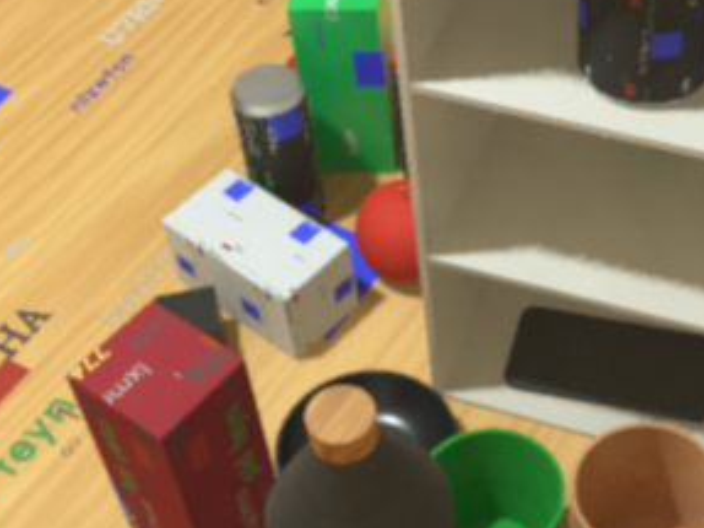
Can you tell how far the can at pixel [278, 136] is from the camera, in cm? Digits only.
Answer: 104.5
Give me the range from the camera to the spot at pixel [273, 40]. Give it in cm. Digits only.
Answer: 127.7
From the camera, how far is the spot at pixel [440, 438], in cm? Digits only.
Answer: 98.2
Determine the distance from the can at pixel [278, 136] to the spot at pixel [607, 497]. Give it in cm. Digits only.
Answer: 34.2
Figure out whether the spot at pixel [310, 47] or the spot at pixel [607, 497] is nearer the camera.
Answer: spot at pixel [607, 497]
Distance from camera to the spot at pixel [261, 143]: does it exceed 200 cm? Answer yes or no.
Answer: No.
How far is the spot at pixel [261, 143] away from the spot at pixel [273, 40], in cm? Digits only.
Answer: 24.9
